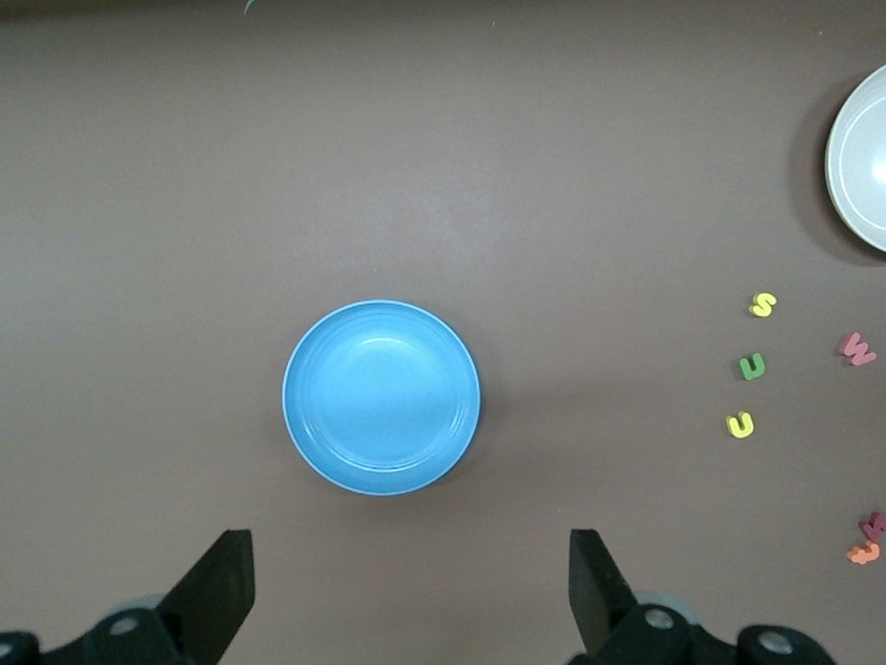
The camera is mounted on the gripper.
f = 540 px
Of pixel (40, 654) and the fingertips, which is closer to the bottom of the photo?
pixel (40, 654)
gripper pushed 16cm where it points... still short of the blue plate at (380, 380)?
yes
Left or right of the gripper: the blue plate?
left
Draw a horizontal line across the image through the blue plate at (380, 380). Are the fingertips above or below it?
below
